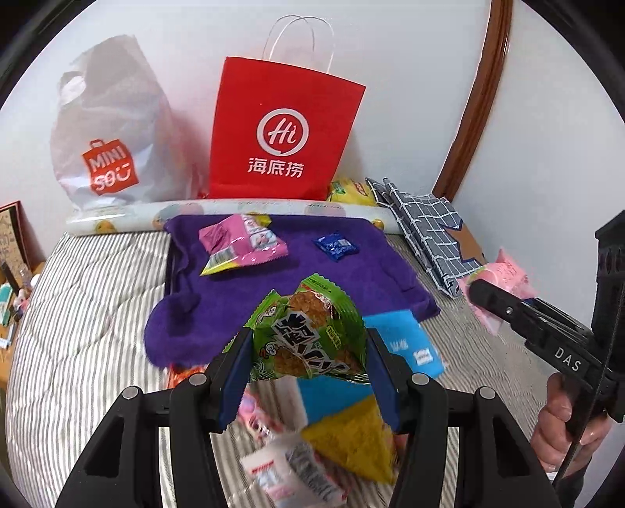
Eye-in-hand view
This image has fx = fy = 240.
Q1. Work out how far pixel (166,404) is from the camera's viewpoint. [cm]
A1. It's 6.3 cm away.

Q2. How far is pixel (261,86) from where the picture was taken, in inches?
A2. Depth: 10.8 in.

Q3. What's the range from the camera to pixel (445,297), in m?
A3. Pixel (445,297) sits about 0.387 m away.

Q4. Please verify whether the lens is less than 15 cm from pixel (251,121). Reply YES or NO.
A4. NO

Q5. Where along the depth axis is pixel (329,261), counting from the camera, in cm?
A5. Maybe 36.9 cm.

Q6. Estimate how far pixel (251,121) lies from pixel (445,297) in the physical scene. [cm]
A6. Just about 44.6 cm.

